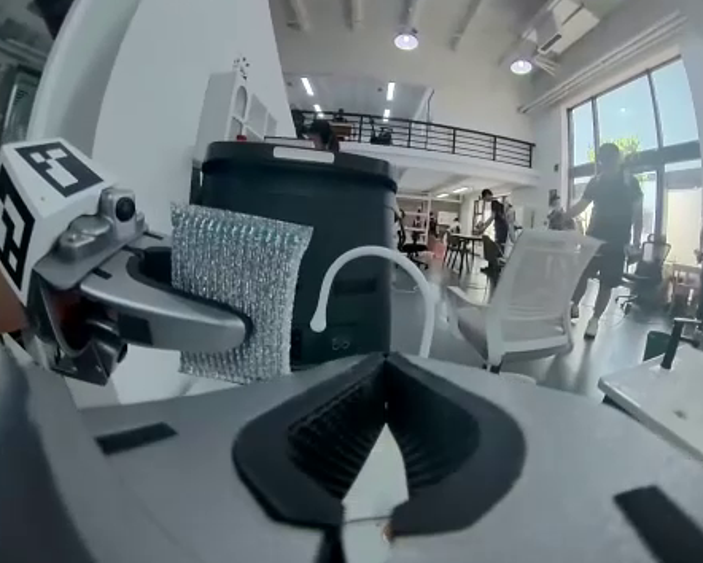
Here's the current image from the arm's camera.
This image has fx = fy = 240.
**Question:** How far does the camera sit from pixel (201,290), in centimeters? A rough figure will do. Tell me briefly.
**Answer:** From the lens, pixel (201,290) is about 14 centimeters away.

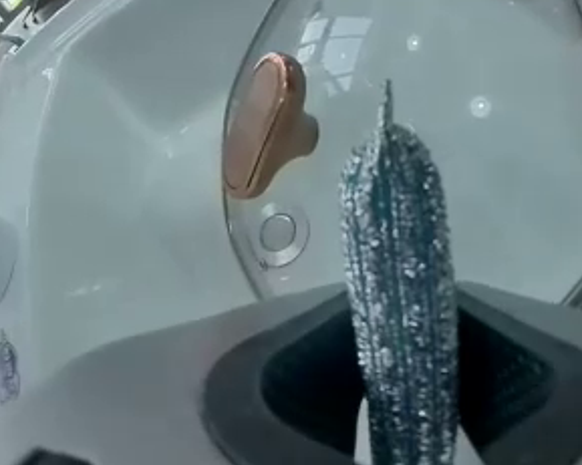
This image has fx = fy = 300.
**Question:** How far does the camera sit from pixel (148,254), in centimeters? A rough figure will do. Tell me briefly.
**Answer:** From the lens, pixel (148,254) is about 24 centimeters away.

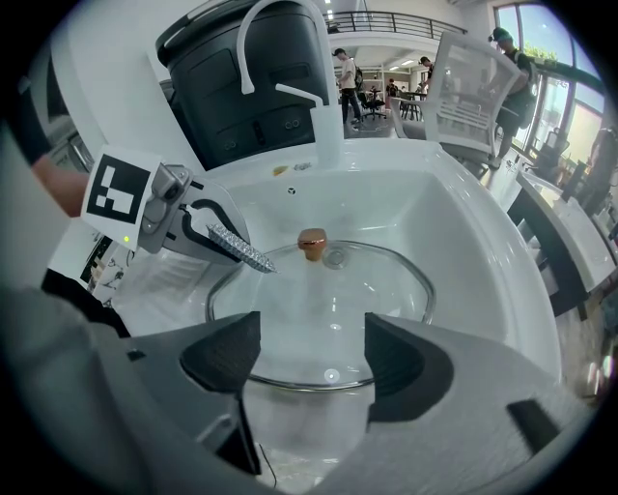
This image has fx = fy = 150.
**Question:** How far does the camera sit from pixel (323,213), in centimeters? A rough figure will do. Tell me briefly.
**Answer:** From the lens, pixel (323,213) is about 33 centimeters away.

